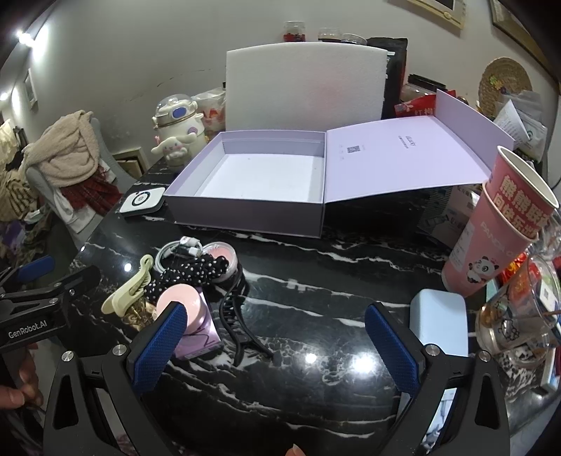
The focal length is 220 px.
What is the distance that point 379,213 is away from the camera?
29.8 centimetres

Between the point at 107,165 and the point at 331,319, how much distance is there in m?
1.078

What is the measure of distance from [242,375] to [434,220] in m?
0.295

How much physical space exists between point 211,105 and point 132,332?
1.626 feet

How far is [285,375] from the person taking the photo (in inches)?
6.82

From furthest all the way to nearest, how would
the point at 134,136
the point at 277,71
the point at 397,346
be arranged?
the point at 134,136 → the point at 277,71 → the point at 397,346

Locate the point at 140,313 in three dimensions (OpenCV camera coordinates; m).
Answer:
(-0.145, 0.078, 0.188)

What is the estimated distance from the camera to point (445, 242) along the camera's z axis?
9.22 inches

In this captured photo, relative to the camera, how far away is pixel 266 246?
27.5 cm

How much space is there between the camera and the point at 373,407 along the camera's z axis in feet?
0.463

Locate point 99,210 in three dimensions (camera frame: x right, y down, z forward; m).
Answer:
(-0.791, -0.132, 0.717)

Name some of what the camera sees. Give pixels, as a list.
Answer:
- glass (519, 323)

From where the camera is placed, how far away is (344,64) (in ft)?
0.923

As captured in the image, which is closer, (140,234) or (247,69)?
(140,234)

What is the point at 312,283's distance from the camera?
0.774ft

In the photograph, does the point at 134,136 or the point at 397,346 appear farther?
the point at 134,136

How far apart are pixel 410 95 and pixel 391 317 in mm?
569

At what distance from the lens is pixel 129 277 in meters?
0.254
